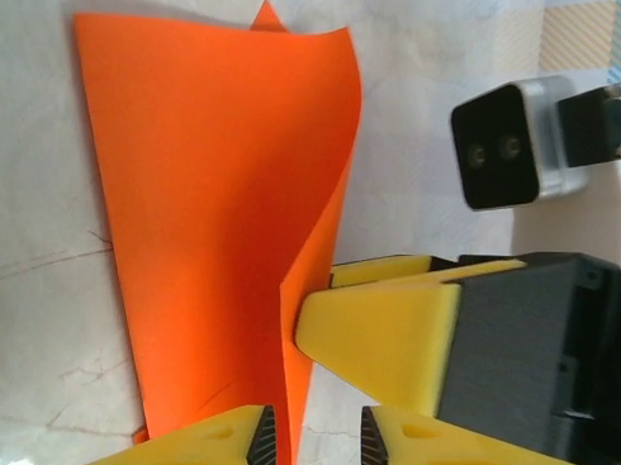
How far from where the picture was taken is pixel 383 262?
7.00 inches

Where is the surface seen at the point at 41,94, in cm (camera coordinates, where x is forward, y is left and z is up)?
(9.6, 5.2, 2.7)

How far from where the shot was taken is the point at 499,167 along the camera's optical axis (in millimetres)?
176

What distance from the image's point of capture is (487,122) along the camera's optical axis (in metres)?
0.177

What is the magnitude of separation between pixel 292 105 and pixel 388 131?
0.098m

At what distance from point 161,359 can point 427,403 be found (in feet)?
0.217

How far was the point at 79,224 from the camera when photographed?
0.105 metres

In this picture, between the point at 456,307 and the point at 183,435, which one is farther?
the point at 456,307

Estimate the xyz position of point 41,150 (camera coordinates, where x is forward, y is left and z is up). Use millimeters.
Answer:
(97, 52, 16)

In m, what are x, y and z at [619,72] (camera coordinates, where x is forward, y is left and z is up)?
(0.630, -0.394, 0.204)

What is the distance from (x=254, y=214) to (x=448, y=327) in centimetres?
6.2

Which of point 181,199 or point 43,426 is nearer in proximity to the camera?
point 43,426

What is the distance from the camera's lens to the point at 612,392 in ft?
0.423

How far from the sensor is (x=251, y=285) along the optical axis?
5.70 inches

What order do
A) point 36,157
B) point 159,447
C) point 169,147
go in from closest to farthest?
point 159,447 → point 36,157 → point 169,147

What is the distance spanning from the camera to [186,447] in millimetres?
72

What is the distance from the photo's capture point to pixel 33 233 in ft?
0.318

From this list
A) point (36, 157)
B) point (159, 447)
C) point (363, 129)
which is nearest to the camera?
point (159, 447)

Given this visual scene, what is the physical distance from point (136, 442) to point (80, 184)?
0.216 ft

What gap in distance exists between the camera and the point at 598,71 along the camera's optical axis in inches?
25.26

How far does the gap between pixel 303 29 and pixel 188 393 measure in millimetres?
122
